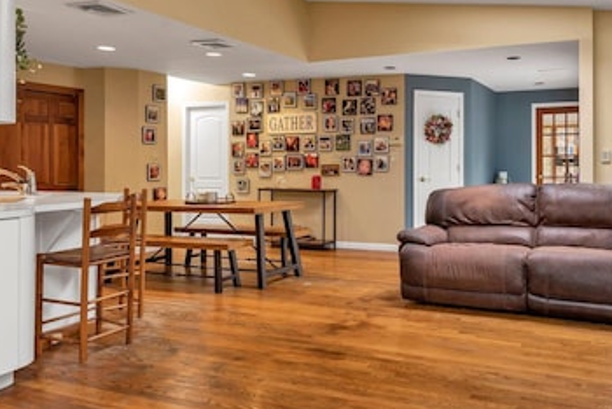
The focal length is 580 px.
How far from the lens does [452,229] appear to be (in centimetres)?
487

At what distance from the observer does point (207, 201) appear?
5712 millimetres

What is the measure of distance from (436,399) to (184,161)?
6821 mm

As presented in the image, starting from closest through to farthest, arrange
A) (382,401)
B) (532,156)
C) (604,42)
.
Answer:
(382,401), (604,42), (532,156)

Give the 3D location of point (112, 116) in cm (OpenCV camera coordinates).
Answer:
(-227, -108, 732)

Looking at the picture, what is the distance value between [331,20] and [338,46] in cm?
32

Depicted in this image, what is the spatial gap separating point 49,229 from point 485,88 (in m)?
6.43

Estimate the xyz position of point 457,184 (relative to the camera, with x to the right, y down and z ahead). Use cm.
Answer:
(206, -27, 762)

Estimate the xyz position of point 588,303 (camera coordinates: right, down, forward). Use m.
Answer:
(1.95, 0.68, 3.78)

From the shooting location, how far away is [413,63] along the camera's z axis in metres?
6.53

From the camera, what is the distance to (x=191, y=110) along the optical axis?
8836mm

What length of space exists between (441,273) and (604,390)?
1.74 m

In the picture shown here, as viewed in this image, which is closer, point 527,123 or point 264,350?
point 264,350

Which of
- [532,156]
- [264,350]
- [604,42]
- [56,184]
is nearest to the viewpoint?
[264,350]

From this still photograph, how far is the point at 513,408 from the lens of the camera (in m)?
2.55

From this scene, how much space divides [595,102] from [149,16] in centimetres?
409

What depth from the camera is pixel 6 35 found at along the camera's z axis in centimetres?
322

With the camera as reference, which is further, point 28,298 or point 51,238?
point 51,238

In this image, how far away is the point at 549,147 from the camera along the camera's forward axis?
8852 millimetres

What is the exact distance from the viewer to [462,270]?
13.9ft

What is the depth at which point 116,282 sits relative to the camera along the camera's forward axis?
5878 millimetres

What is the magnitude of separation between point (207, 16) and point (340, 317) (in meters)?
2.77

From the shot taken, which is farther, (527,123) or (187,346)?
(527,123)
